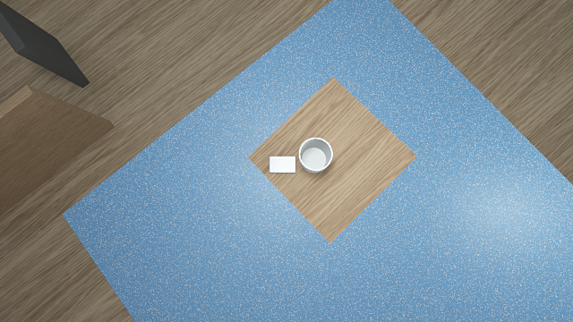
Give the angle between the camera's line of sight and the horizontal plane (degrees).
around 82 deg

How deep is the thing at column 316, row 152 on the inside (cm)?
around 9.9 cm

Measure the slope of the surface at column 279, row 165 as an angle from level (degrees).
around 0 deg

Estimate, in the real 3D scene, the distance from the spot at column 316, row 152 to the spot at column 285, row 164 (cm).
around 9.5 cm

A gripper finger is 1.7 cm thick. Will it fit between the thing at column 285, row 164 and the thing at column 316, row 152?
nope

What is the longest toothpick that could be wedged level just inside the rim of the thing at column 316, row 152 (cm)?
around 7.7 cm

